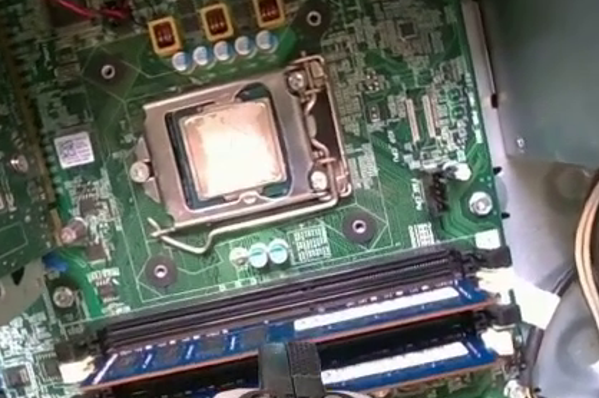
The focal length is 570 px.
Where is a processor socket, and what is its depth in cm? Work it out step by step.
Location: (248, 148)
Edges: (143, 187), (339, 127)
Apparent span = sqrt((339 - 143)^2 + (187 - 127)^2) = 205 px
Real span: about 7.3 cm
Depth = focal length * real span / apparent span = 570 * 7.3 / 205 = 20.3 cm
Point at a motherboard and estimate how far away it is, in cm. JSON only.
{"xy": [178, 86], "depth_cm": 20.1}
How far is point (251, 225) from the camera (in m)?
0.204
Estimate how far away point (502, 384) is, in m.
0.212
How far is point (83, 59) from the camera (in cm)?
20.3
